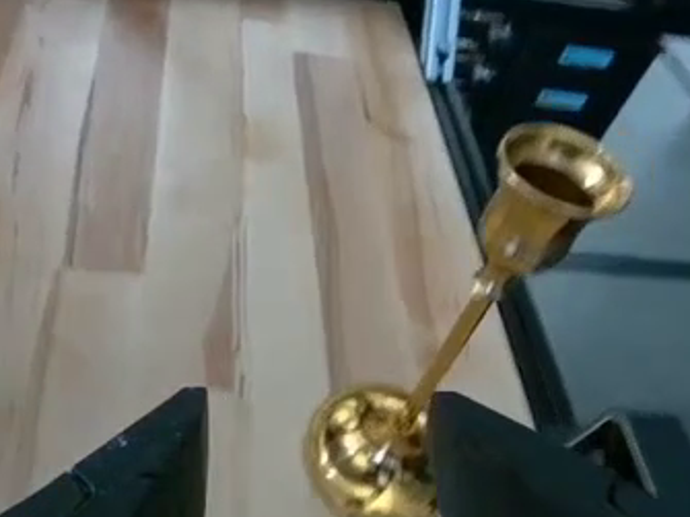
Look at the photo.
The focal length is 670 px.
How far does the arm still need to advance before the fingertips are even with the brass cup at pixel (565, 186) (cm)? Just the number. 7.2
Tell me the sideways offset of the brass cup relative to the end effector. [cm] 6.7 to the right
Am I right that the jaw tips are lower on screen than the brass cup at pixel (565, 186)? yes
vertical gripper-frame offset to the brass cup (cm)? 2.9 up
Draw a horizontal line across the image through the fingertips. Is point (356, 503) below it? yes
